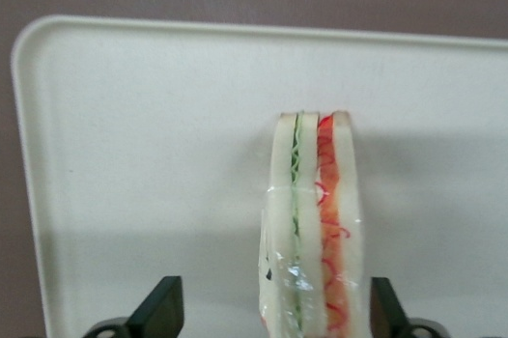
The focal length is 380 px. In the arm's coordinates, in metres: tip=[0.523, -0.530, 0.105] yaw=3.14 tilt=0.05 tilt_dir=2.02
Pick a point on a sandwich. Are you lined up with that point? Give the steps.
Sandwich: at (315, 250)
Where the gripper would land: (281, 257)
Gap right in the image: about 0.018 m
Gap up in the image: about 0.002 m
Image right, in the arm's axes = (cos(yaw), sin(yaw)) = (cos(3.14), sin(3.14)) = (-1.000, 0.002)
Image up, in the arm's axes = (-sin(yaw), cos(yaw)) = (-0.002, -1.000)
Move = gap right * image right + gap up * image up = 0.018 * (-1.000, 0.002) + 0.002 * (-0.002, -1.000) = (-0.018, -0.002) m
Goal = tip + move = (0.523, -0.530) + (-0.018, -0.002) = (0.505, -0.532) m
Length of the move = sqrt((-0.018)^2 + (-0.002)^2) = 0.018 m
Lined up (within 0.02 m)? 0.018 < 0.02, so yes
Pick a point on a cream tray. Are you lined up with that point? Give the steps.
Cream tray: at (121, 124)
Where the gripper would land: (281, 257)
Gap right in the image: about -0.107 m
Gap up in the image: about 0.063 m
Image right, in the arm's axes = (cos(yaw), sin(yaw)) = (cos(3.14), sin(3.14)) = (-1.000, 0.002)
Image up, in the arm's axes = (-sin(yaw), cos(yaw)) = (-0.002, -1.000)
Move = gap right * image right + gap up * image up = -0.107 * (-1.000, 0.002) + 0.063 * (-0.002, -1.000) = (0.107, -0.063) m
Goal = tip + move = (0.523, -0.530) + (0.107, -0.063) = (0.630, -0.593) m
Length of the move = sqrt(0.107^2 + (-0.063)^2) = 0.124 m
Lined up (within 0.02 m)? 0.124 >= 0.02, so no
